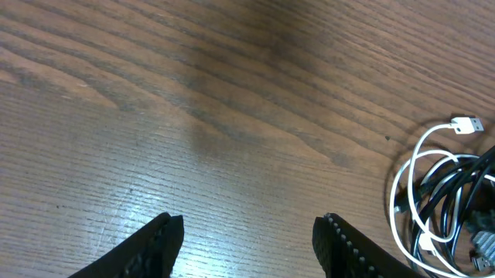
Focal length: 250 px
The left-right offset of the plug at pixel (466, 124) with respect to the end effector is 18.7 cm to the right.
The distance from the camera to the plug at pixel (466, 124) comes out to 21.3 cm.
